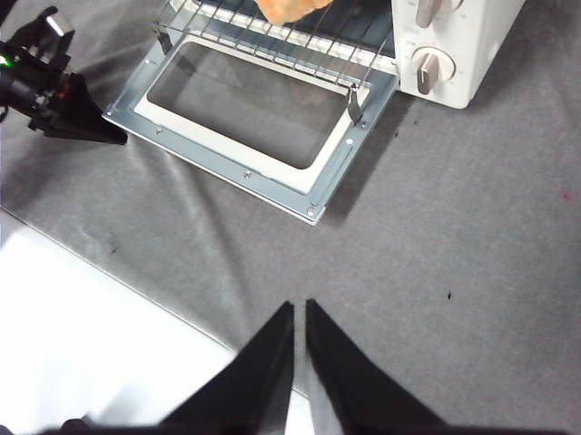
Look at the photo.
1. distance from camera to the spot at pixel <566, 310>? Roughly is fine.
32 cm
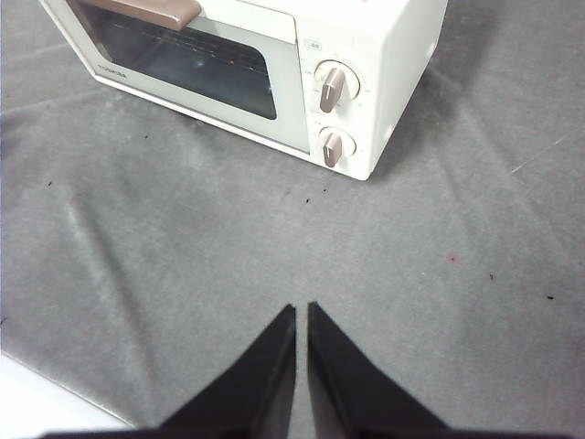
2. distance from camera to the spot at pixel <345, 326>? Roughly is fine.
38 cm
